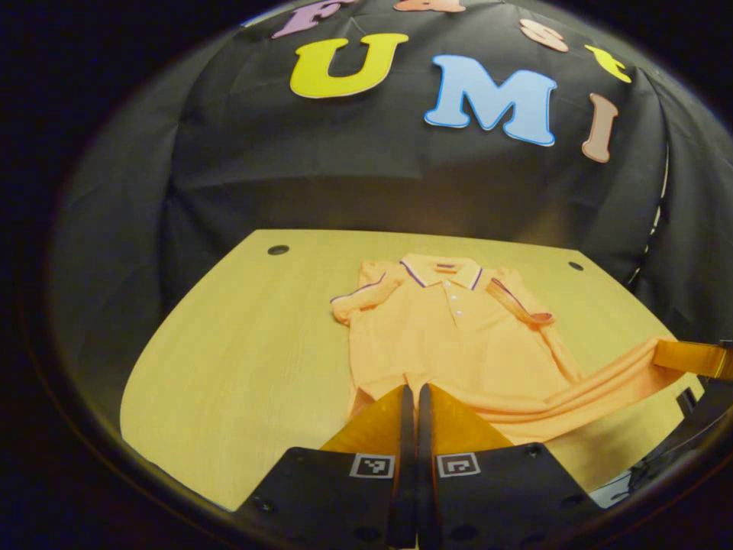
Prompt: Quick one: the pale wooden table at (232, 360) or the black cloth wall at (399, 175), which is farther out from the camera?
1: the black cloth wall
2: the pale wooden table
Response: 1

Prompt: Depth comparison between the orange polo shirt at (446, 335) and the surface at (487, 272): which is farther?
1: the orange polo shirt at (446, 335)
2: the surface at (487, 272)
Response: 2

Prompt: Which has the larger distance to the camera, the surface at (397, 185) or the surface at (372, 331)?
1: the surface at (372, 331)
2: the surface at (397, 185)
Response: 2

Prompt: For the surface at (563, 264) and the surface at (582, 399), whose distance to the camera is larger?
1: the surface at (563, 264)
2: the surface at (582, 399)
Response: 1

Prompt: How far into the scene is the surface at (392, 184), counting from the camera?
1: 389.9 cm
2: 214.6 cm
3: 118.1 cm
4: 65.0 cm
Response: 4

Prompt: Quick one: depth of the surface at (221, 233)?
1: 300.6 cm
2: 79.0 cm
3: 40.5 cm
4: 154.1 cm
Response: 2

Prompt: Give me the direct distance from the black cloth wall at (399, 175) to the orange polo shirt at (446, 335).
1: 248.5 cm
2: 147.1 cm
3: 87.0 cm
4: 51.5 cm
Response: 4

